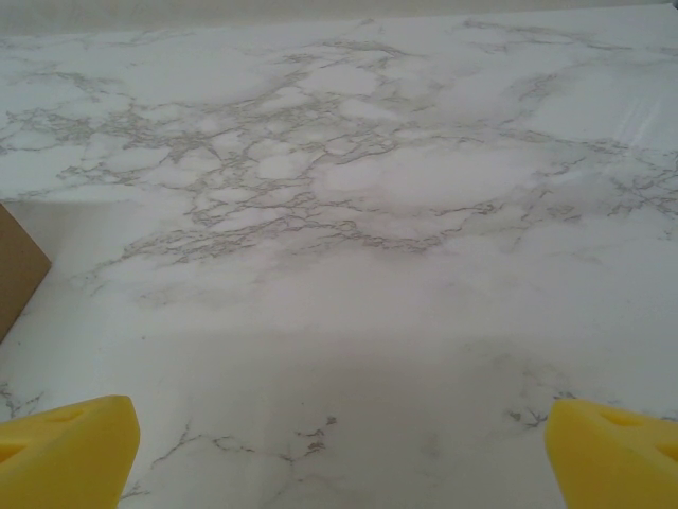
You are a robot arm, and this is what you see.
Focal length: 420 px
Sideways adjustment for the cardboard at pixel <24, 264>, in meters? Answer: Something like 0.148 m to the left.
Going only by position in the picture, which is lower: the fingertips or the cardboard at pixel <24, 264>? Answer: The fingertips are lower in the picture.
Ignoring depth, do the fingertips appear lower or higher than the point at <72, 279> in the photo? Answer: In the photo, the fingertips appear lower than the point at <72, 279>.
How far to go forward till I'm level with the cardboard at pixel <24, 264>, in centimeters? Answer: That'd be 10.2 cm.
